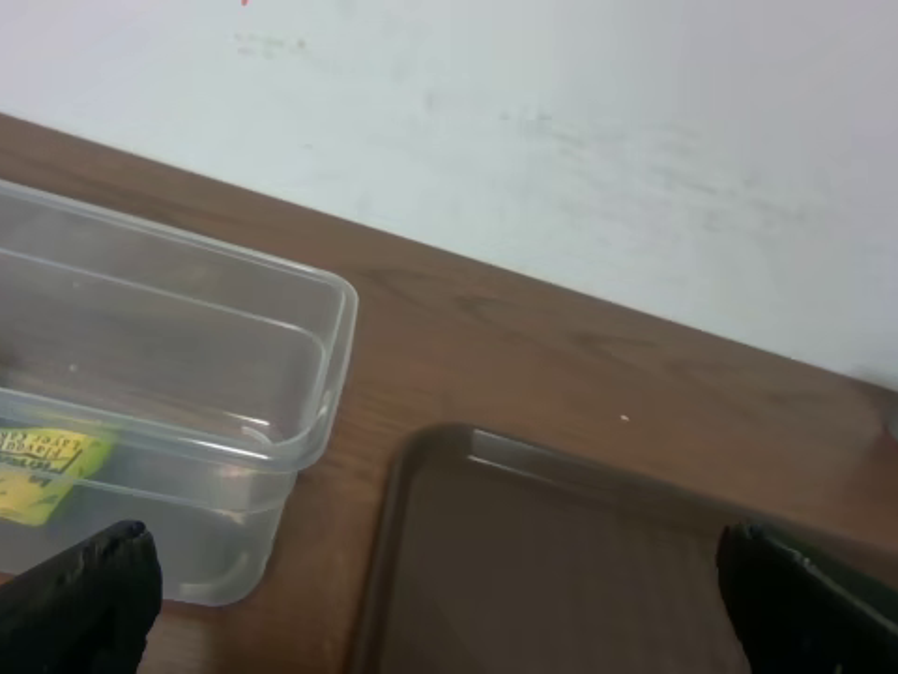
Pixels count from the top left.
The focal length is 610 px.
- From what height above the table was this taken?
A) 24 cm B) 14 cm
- A)
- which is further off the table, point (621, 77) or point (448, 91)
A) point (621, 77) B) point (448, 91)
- A)
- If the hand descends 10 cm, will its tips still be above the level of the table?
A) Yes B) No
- A)
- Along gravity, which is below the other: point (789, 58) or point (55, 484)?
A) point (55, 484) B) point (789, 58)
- A)
